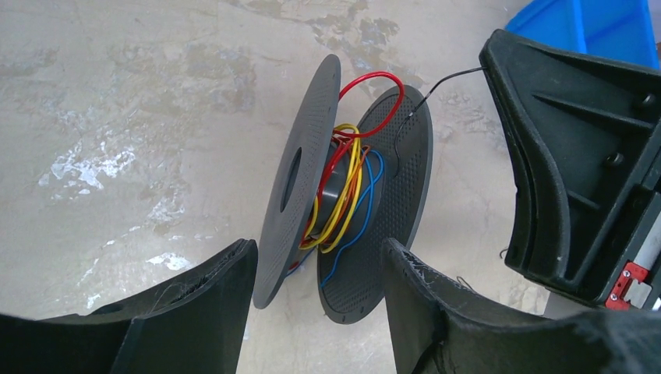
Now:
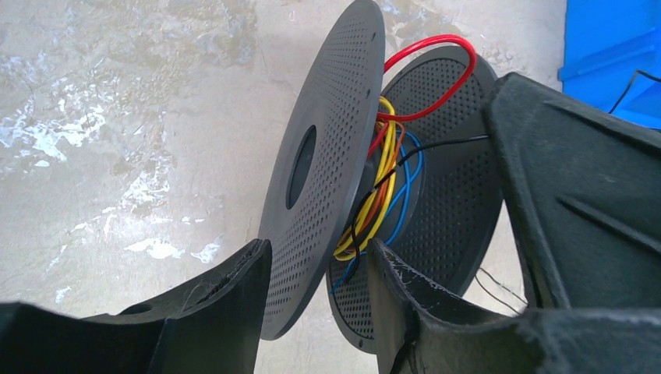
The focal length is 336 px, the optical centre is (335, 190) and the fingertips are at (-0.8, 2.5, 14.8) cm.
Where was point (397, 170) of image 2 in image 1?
[363, 174]
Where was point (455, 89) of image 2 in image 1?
[396, 109]
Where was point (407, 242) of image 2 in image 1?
[373, 231]
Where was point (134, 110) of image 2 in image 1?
[158, 148]
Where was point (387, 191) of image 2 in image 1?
[355, 192]
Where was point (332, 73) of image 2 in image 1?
[313, 110]
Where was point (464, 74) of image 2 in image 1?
[400, 97]
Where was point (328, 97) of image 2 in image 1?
[310, 128]
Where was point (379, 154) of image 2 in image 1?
[348, 164]
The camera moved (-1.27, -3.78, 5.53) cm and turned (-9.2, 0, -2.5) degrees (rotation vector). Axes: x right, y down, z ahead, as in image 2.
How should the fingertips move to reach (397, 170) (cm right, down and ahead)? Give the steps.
Match in image 1: (363, 174)
Lens distortion: small
With the camera's turn undone = (363, 174) rotated by (9.2, 0, 2.5) degrees = (365, 120)
Parallax in y = 120 − 170 = -50 px
Pixels from centre = 120 − 190 = -70 px
Depth = (focal length × move down − pixels from centre × move ahead) ÷ parallax = (336 × (-3.78) − (-70) × 5.53) ÷ (-50) = (-1270.08 − (-387.1)) ÷ (-50) = -882.98 ÷ (-50) = 17.7 cm
Right of the camera = (x − centre x) × depth ÷ focal length = (397 − 335) × 17.7 ÷ 336 = 3.3 cm
Down from the camera = (y − centre y) × depth ÷ focal length = (170 − 190) × 17.7 ÷ 336 = -1.1 cm
From the fingertips = (right, down, depth) − fingertips = (3.3, -1.1, 17.7) − (-0.8, 2.5, 14.8) = (4.1, -3.6, 2.9) cm
Is that point where the fingertips would close? no
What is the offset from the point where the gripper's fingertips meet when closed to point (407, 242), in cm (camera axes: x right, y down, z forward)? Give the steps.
Match in image 1: (373, 231)
Lens distortion: small
With the camera's turn undone = (373, 231) rotated by (9.2, 0, 2.5) degrees = (372, 178)
Parallax in y = 178 − 242 = -64 px
Pixels from centre = 178 − 190 = -12 px
Depth = (focal length × move down − pixels from centre × move ahead) ÷ parallax = (336 × (-3.78) − (-12) × 5.53) ÷ (-64) = (-1270.08 − (-66.36)) ÷ (-64) = -1203.72 ÷ (-64) = 18.8 cm
Right of the camera = (x − centre x) × depth ÷ focal length = (407 − 335) × 18.8 ÷ 336 = 4.0 cm
Down from the camera = (y − centre y) × depth ÷ focal length = (242 − 190) × 18.8 ÷ 336 = 2.9 cm
From the fingertips = (right, down, depth) − fingertips = (4.0, 2.9, 18.8) − (-0.8, 2.5, 14.8) = (4.8, 0.4, 4.0) cm
Is that point where the fingertips would close? no
